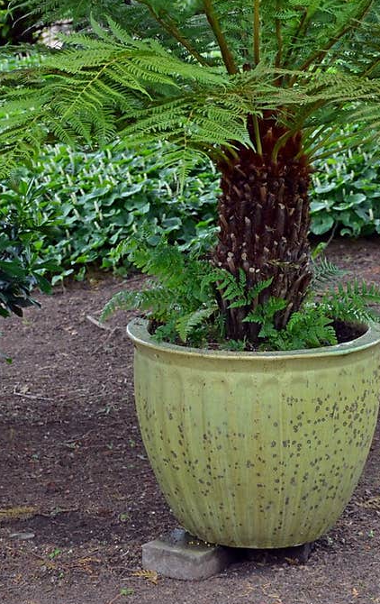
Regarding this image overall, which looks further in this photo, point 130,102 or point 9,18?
point 9,18

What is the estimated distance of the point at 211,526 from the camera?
9.69 feet

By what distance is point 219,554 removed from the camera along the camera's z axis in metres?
3.03

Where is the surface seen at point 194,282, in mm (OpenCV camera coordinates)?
(14, -53, 2998)

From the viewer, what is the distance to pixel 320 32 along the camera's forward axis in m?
2.93

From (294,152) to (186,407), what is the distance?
0.71 m

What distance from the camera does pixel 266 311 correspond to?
2.88 meters

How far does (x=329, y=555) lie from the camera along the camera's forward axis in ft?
10.1

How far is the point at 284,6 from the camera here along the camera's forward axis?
287 cm

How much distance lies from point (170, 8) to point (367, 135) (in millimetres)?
695

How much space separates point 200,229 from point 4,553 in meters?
2.84

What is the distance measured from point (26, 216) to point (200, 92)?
1704 mm

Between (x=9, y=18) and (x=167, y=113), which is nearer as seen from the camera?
(x=167, y=113)

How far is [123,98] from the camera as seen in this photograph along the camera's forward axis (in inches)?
91.5

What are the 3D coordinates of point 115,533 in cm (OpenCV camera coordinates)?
(-21, 67, 331)

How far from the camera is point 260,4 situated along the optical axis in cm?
286

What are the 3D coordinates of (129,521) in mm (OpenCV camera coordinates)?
(-179, 650, 3394)

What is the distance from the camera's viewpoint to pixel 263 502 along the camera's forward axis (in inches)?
113

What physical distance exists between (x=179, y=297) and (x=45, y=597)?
2.74ft

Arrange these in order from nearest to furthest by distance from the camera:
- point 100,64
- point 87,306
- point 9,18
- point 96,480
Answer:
point 100,64
point 96,480
point 87,306
point 9,18

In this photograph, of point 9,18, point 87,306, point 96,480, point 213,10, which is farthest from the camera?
point 9,18

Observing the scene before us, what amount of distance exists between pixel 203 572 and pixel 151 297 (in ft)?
2.40
